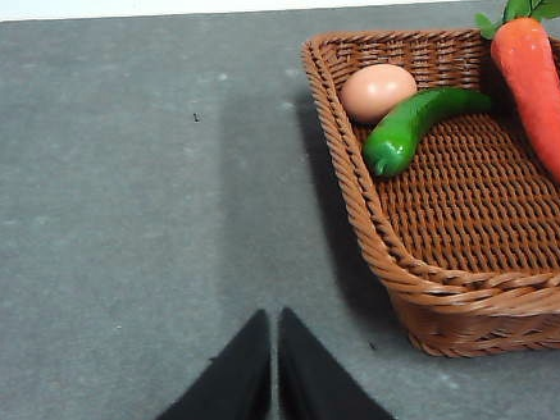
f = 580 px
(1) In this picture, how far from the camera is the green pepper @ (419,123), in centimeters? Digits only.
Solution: 38.3
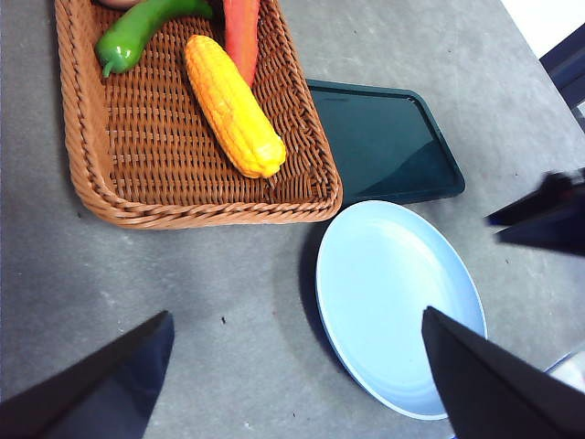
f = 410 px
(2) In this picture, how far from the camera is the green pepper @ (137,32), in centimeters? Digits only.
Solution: 33.5
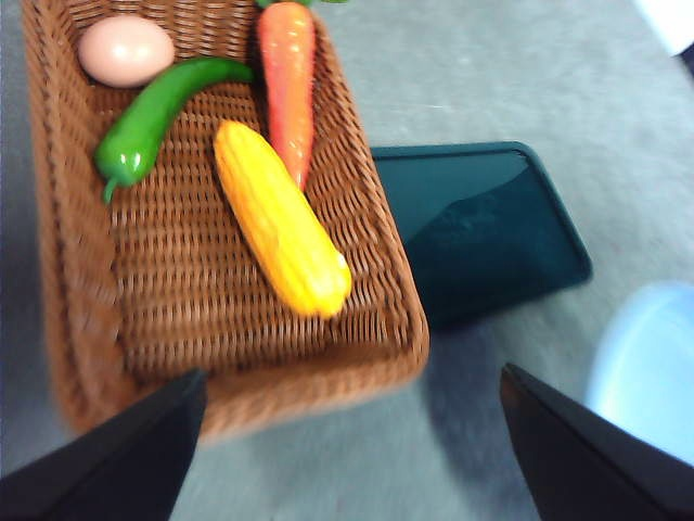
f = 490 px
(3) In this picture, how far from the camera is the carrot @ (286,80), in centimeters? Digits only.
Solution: 34.0
